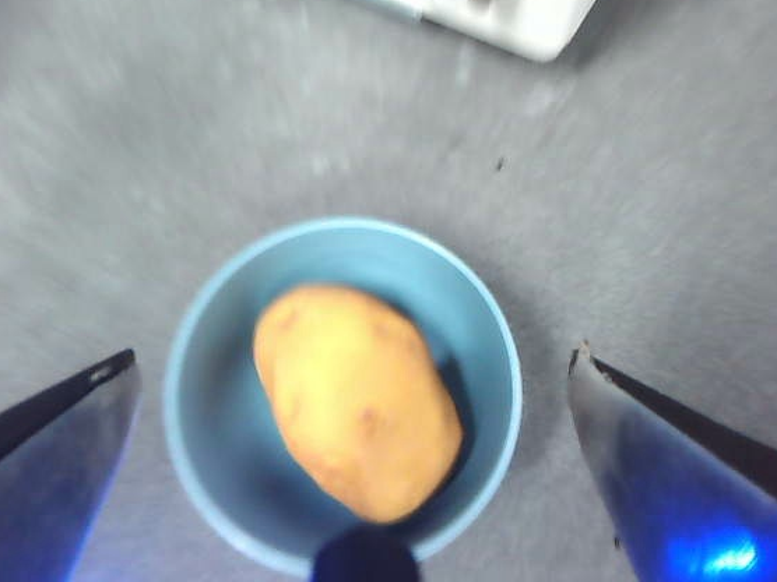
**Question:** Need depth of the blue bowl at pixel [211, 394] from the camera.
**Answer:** roughly 237 mm

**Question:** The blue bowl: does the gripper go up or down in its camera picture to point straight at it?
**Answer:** down

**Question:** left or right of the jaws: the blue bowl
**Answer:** left

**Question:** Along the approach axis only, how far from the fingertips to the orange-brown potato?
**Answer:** roughly 65 mm

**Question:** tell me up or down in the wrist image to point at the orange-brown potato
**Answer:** down

